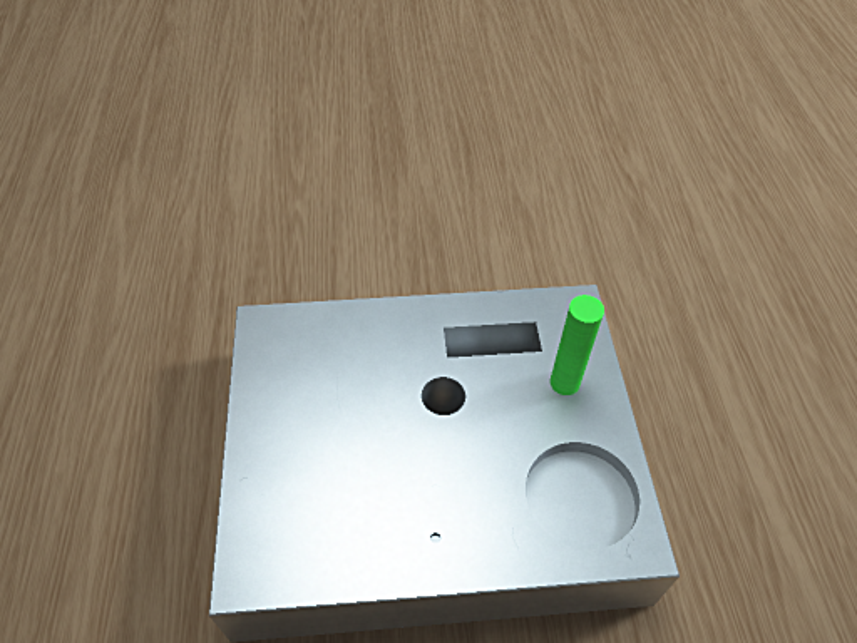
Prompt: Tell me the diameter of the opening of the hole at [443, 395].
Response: 2 cm

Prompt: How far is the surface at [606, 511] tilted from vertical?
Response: 90 deg

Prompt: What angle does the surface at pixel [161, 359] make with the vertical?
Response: 90 deg

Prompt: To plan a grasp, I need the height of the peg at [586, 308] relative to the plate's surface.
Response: 5 cm

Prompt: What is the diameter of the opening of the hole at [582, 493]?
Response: 4 cm

